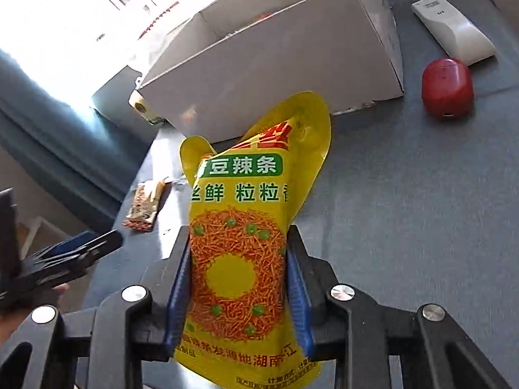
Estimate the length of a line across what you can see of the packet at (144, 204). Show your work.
Actual size ≈ 7.3 cm
Endpoints: (135, 230), (154, 180)
Size in the image = √((154 - 135)² + (230 - 180)²) = 53 px
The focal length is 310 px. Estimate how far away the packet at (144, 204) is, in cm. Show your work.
Depth = focal length × actual size / size in the image = 310 × 7.3 / 53 = 42.7 cm
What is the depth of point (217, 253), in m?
0.103
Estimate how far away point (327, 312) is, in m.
0.072
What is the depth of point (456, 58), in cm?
21.6
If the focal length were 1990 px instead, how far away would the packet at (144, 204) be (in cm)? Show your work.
Depth = focal length × actual size / size in the image = 1990 × 7.3 / 53 = 274.1 cm
